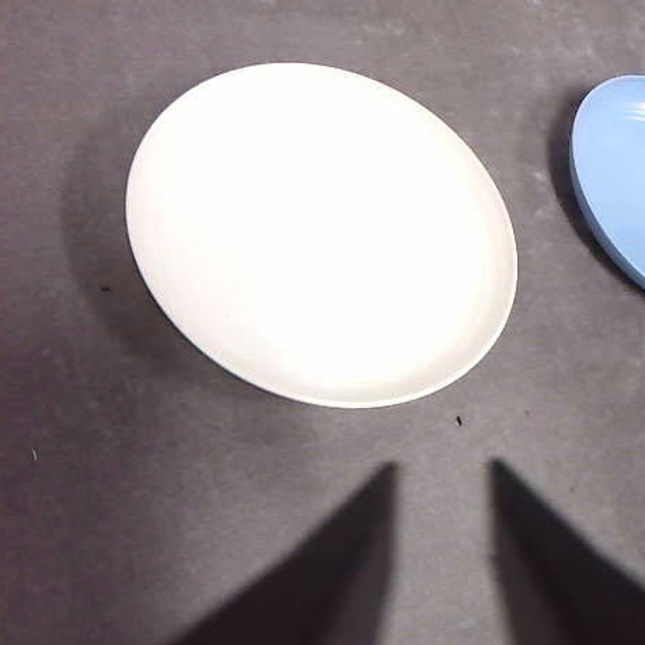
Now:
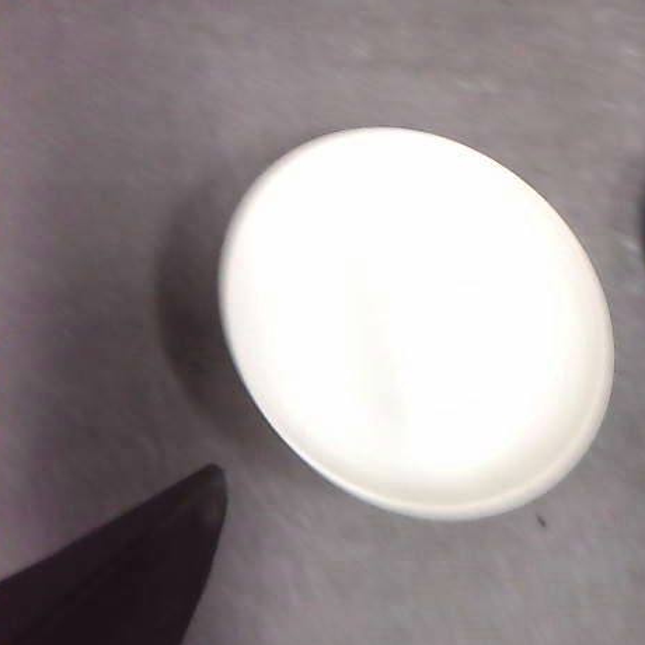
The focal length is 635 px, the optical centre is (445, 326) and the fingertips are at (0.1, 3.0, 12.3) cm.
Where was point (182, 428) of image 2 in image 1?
[93, 343]
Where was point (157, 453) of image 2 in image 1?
[68, 367]
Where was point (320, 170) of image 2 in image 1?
[225, 99]
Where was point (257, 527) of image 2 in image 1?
[173, 433]
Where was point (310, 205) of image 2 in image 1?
[217, 134]
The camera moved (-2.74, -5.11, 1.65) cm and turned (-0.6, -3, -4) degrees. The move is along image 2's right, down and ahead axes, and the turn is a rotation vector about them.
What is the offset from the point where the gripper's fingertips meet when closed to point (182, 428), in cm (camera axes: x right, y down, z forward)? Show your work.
Match in image 1: (93, 343)
Lens distortion: small
With the camera's turn undone = (93, 343) rotated by (0.6, 3, 4) degrees = (135, 313)
Parallax in y = 313 - 428 = -115 px
Pixels from centre = 313 - 326 = -13 px
Depth = (focal length * move down - pixels from centre * move ahead) / parallax = (635 * (-5.11) - (-13) * 1.65) / (-115) = (-3244.85 - (-21.45)) / (-115) = -3223.4 / (-115) = 28.0 cm
Right of the camera = (x - centre x) * depth / focal length = (182 - 445) * 28.0 / 635 = -11.6 cm
Down from the camera = (y - centre y) * depth / focal length = (428 - 326) * 28.0 / 635 = 4.5 cm
Offset = (right, down, depth) - fingertips = (-11.6, 4.5, 28.0) - (0.1, 3.0, 12.3) = (-11.7, 1.5, 15.7) cm
Would closing now pinch that exact spot? no
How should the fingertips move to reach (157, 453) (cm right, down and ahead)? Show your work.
Match in image 1: (68, 367)
Lens distortion: small
With the camera's turn undone = (68, 367) rotated by (0.6, 3, 4) degrees = (110, 335)
Parallax in y = 335 - 453 = -118 px
Pixels from centre = 335 - 326 = 9 px
Depth = (focal length * move down - pixels from centre * move ahead) / parallax = (635 * (-5.11) - 9 * 1.65) / (-118) = (-3244.85 - 14.85) / (-118) = -3259.7 / (-118) = 27.6 cm
Right of the camera: about -12.3 cm
Down from the camera: about 5.5 cm
Offset = (right, down, depth) - fingertips = (-12.3, 5.5, 27.6) - (0.1, 3.0, 12.3) = (-12.4, 2.5, 15.3) cm
Would closing now pinch that exact spot? no
